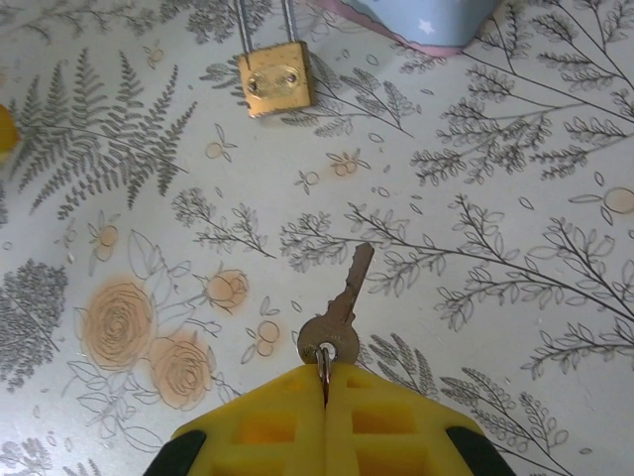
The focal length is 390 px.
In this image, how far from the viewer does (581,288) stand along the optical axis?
4.85 inches

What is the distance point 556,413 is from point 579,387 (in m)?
0.011

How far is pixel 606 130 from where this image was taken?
0.132 meters

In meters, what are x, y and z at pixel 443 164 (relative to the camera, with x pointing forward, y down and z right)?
(0.146, -0.028, 0.047)

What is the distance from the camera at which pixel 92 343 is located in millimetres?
176

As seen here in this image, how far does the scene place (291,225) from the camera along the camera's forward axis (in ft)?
0.522

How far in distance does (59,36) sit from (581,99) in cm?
28.4

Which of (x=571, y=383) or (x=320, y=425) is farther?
(x=571, y=383)

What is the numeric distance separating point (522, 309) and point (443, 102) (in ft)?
0.272

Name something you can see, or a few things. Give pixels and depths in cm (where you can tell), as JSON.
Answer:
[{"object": "padlock", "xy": [277, 78], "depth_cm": 15.7}, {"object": "key", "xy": [341, 306]}]

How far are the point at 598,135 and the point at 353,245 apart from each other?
9.4cm

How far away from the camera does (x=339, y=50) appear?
0.565 ft

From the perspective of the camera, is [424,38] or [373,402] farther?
[424,38]

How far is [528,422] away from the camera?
0.390ft

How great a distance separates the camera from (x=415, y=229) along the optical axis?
0.471 feet

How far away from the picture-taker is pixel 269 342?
0.150 m

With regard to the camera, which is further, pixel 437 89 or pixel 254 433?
pixel 437 89

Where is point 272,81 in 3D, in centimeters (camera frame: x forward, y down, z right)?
(15.8, -6.4, -1.9)
